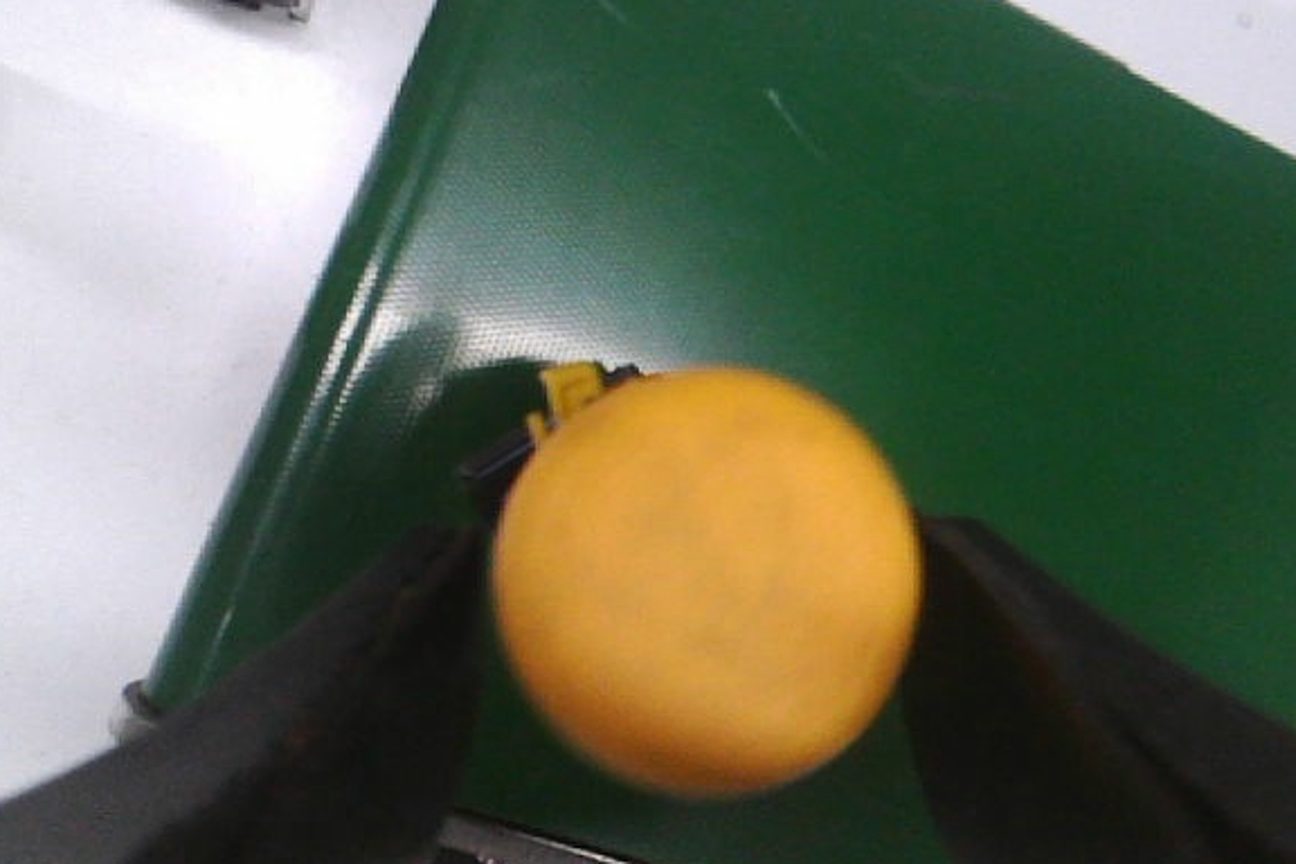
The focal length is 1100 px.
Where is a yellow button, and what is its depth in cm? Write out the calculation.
Position in the image: (712, 574)
Opposite edges: (498, 613), (919, 553)
Size in the image = √((919 − 498)² + (613 − 553)²) = 425 px
True size ≈ 4.2 cm
Distance = focal length × true size ÷ size in the image = 1100 × 4.2 ÷ 425 = 10.9 cm
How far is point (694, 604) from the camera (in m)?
0.099
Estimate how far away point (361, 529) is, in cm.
15.9
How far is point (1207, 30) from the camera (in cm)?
28.1
